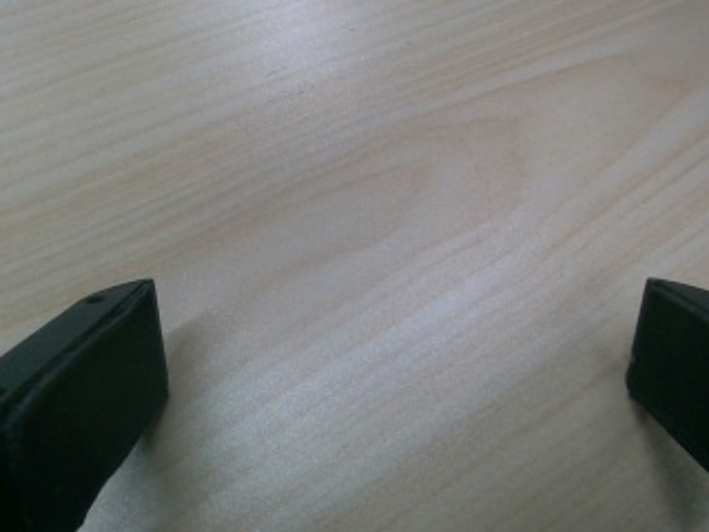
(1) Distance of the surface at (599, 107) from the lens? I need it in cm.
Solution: 14.1
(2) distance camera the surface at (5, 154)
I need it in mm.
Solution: 129
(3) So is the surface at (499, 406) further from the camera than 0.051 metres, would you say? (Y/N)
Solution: Y
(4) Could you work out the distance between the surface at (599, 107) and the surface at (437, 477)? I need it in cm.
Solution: 11.4
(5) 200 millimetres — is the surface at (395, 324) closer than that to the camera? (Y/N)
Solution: Y
